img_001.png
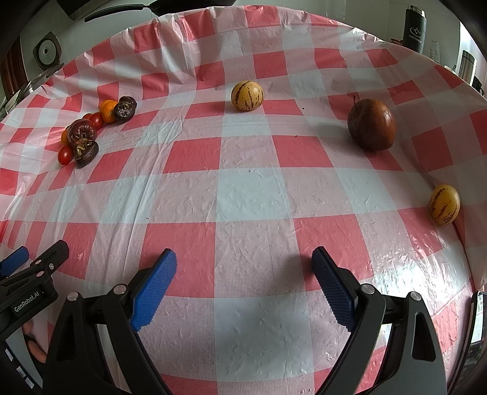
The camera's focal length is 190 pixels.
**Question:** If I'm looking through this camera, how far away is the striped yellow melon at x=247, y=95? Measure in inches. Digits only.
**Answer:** 8.6

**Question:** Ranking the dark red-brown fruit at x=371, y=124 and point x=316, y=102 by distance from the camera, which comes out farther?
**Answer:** point x=316, y=102

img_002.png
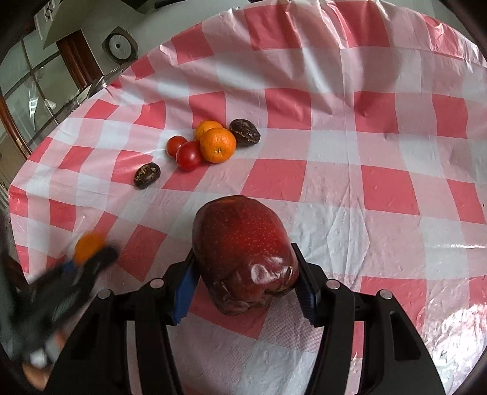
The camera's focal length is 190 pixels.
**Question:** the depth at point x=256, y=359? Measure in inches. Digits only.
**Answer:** 3.3

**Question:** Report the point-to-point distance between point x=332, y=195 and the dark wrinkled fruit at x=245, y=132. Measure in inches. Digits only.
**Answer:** 4.7

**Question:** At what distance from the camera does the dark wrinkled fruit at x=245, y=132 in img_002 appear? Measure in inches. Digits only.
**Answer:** 8.0

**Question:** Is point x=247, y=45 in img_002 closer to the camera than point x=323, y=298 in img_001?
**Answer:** no

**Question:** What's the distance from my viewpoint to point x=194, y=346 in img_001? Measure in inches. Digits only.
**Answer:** 3.3

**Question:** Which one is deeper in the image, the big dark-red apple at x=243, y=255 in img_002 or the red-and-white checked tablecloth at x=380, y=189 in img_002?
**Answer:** red-and-white checked tablecloth

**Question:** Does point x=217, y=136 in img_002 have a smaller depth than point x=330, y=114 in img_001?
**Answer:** yes

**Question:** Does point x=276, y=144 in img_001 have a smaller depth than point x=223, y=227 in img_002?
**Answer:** no

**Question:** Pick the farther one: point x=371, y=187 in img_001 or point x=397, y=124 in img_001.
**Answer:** point x=397, y=124 in img_001

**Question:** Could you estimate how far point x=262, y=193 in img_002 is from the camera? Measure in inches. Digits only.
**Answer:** 6.7

